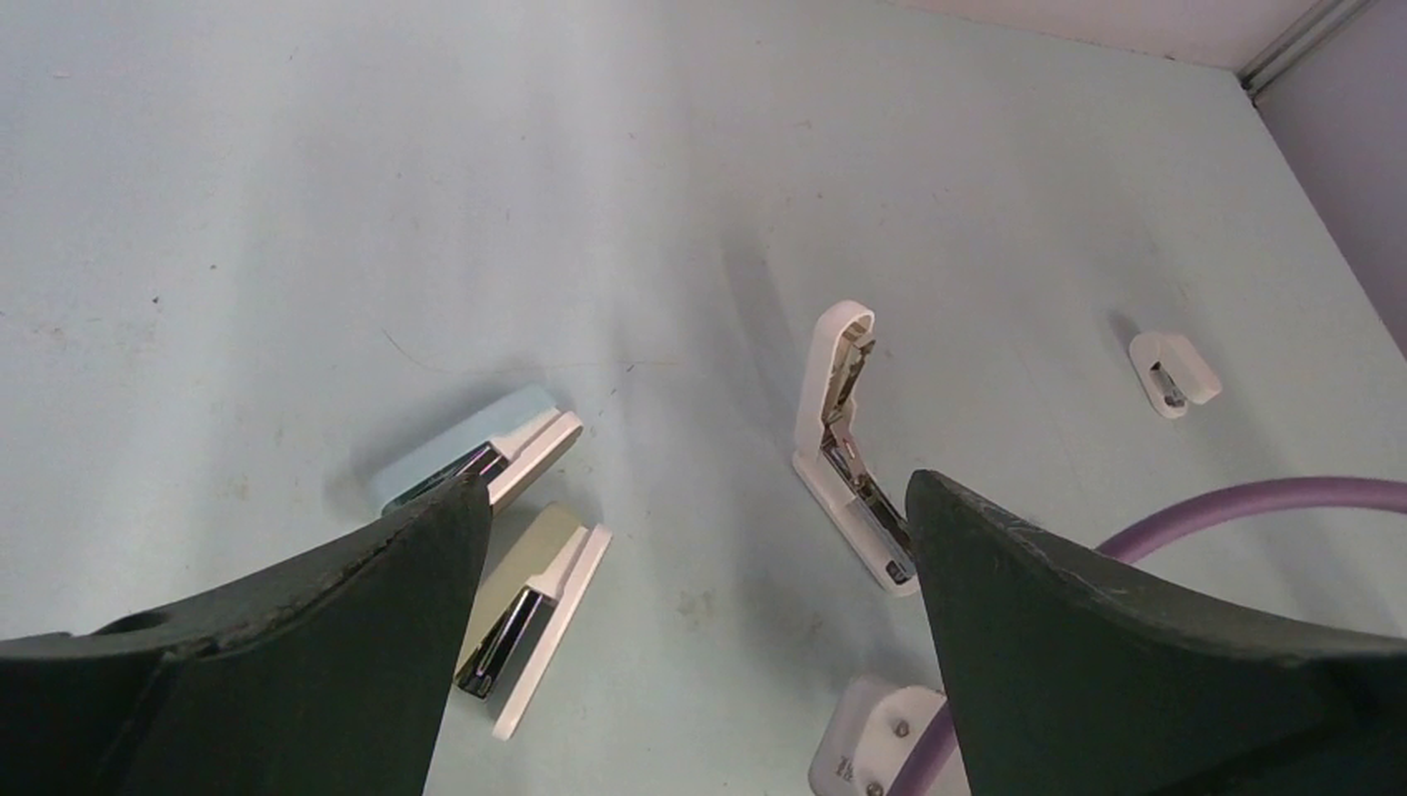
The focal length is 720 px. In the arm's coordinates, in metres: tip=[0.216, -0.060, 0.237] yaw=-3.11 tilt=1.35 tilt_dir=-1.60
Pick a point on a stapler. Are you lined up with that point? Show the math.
Stapler: at (828, 463)
Spot straight below the gripper: (577, 638)
Error right in the image ≈ 0.131 m
Error up in the image ≈ 0.098 m
Image right, in the arm's axes = (cos(yaw), sin(yaw)) = (cos(-3.11), sin(-3.11)) = (-1.000, -0.032)
Image up, in the arm's axes = (-sin(yaw), cos(yaw)) = (0.032, -1.000)
Move = error right × image right + error up × image up = 0.131 × (-1.000, -0.032) + 0.098 × (0.032, -1.000) = (-0.128, -0.102) m
Target = tip + move = (0.216, -0.060) + (-0.128, -0.102) = (0.088, -0.162) m
Distance to move = √((-0.128)² + (-0.102)²) = 0.164 m
Lined up (within 0.02 m)? 0.164 ≥ 0.02, so no
